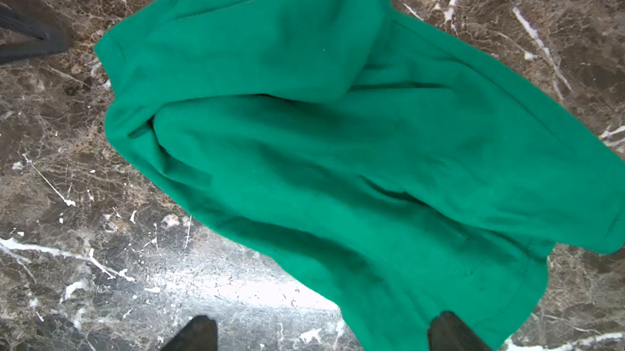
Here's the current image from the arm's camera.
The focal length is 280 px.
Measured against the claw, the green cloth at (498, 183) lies right.
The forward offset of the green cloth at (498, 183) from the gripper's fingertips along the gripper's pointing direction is 142 millimeters.
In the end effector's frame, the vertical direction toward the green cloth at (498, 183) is down.
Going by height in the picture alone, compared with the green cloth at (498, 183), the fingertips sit lower.
